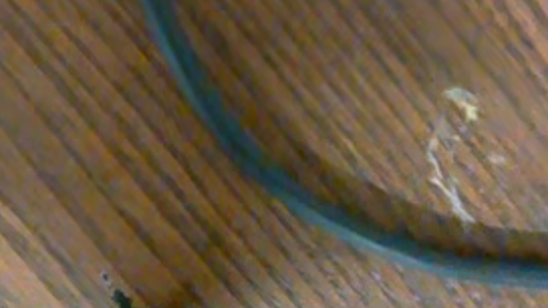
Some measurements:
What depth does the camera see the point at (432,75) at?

~9.7 cm

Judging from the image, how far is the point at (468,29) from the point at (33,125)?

~6.3 cm

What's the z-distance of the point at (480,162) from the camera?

~10.0 cm

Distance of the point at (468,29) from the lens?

~9.7 cm

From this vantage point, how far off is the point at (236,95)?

~9.4 cm

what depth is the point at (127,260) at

~9.6 cm

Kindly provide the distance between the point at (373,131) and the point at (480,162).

~1.6 cm

